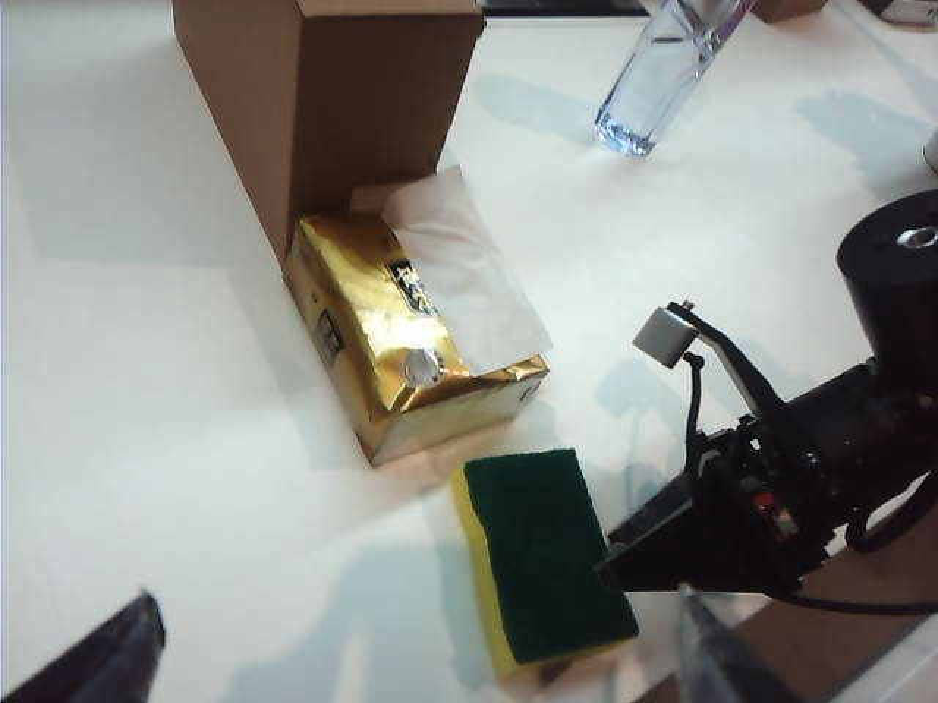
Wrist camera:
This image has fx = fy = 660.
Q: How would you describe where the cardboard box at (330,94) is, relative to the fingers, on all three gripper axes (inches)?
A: left: 2.5 inches, up: 1.3 inches, forward: 10.6 inches
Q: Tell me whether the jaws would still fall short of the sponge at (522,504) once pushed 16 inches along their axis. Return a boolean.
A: false
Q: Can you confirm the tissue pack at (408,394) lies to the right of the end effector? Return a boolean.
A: false
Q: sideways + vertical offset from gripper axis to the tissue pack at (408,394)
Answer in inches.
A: left: 1.1 inches, down: 3.8 inches
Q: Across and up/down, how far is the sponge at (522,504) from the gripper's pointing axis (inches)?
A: right: 1.1 inches, down: 6.3 inches
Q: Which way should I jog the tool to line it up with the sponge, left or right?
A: right
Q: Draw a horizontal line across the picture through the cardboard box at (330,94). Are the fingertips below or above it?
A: below
